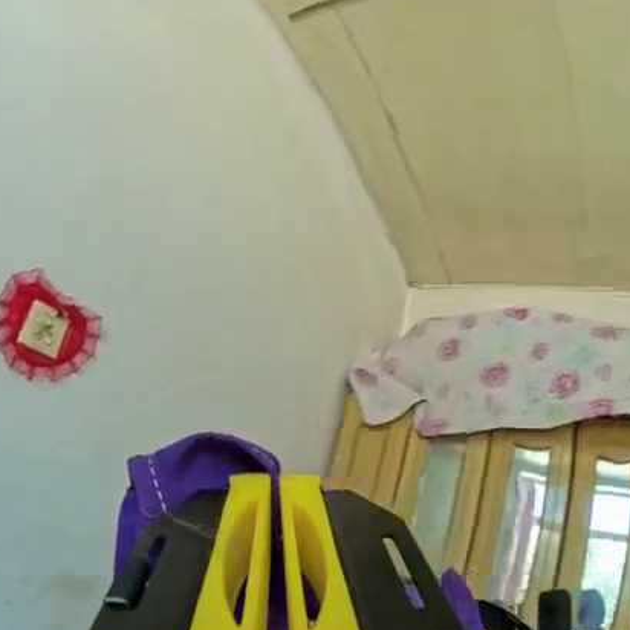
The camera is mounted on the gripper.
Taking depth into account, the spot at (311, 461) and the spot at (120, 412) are 1.2 metres apart.
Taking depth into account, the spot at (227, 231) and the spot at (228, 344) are 0.4 metres apart.
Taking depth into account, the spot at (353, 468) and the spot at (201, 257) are 1.3 metres apart.
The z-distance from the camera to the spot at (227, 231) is 1.7 metres.
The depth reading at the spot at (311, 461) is 2.1 metres.
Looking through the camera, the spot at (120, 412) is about 1.2 metres away.
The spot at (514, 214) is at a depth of 2.7 metres.
